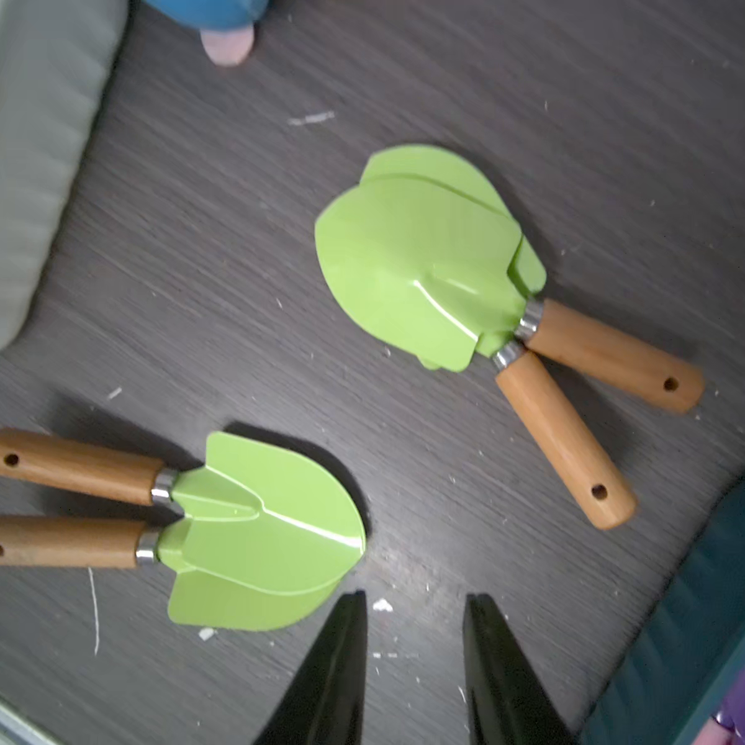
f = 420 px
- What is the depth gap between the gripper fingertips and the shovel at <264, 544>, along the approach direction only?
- Approx. 9.9 cm
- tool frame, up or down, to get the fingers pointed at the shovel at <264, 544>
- Down
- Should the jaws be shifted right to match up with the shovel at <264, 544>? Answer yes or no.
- No
